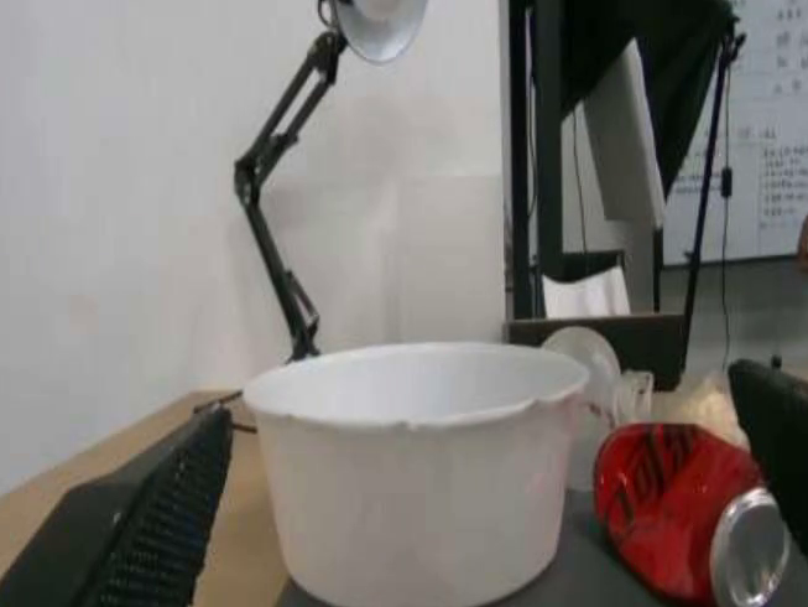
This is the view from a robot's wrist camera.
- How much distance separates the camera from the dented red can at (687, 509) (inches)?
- roughly 13.6 inches
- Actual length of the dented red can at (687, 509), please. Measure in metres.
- roughly 0.121 metres
